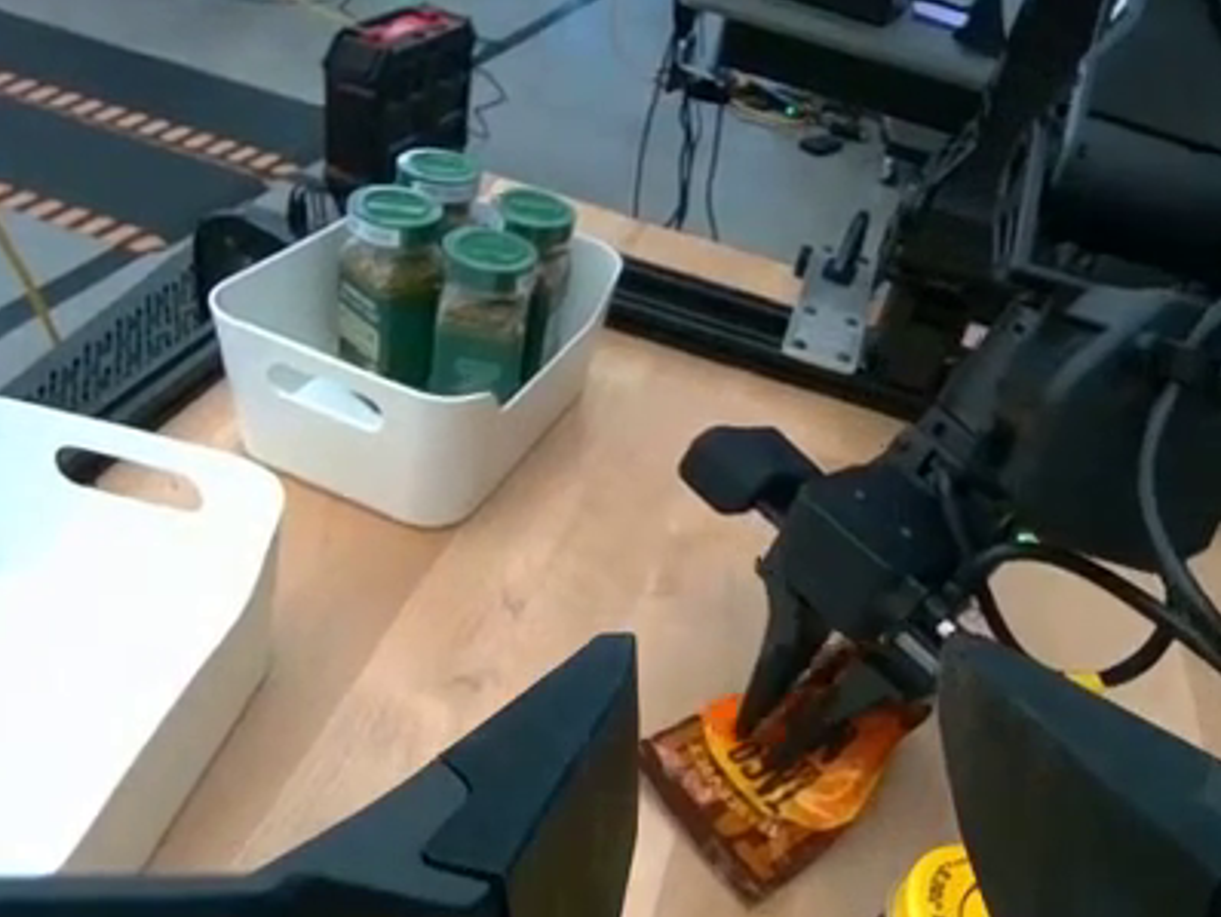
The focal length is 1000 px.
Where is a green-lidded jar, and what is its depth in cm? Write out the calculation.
Pixel: (486, 253)
Edges: (440, 309), (525, 317)
Size in pixels = √((525 - 440)² + (317 - 309)²) = 85 px
True size ≈ 4.0 cm
Distance = focal length · true size / size in pixels = 1000 · 4.0 / 85 = 47.1 cm
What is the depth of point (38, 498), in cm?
37.2
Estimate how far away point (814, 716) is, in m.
0.383
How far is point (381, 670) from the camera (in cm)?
40.7
